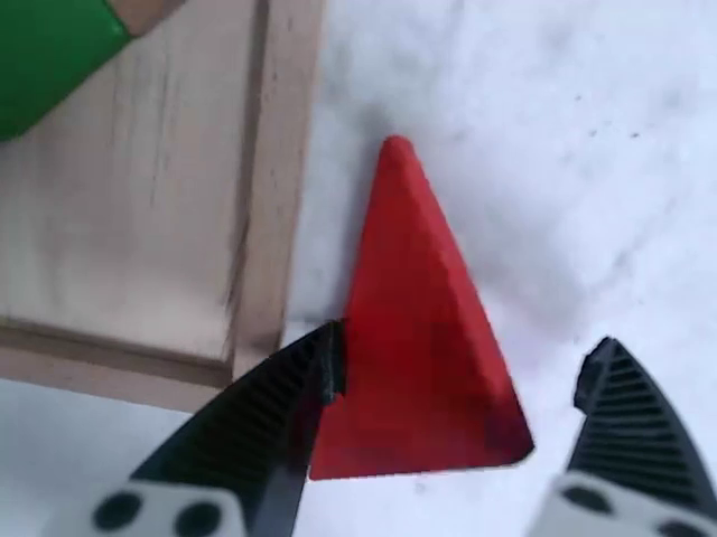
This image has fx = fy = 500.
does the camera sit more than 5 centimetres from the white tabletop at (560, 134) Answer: Yes
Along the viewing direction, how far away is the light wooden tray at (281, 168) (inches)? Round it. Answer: 4 inches
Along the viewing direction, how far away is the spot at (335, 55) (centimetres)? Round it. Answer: 10 centimetres
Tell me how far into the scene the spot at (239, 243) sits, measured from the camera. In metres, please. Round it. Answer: 0.12 metres
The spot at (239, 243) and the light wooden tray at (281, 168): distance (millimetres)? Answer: 23 millimetres
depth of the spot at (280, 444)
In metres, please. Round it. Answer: 0.09 metres
